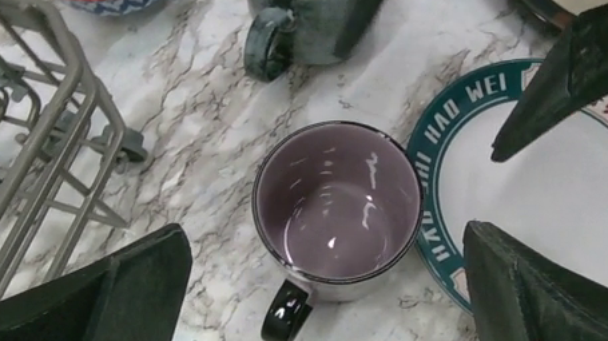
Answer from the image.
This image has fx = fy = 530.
Which side edge, left or right, would the plate at [605, 195] leave the frame through if it took the longest horizontal path out? Return JSON. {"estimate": "left"}
If you covered the half of the photo that does show the part of the plate at [605, 195], which half would stay visible, left or right? Return JSON. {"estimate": "left"}
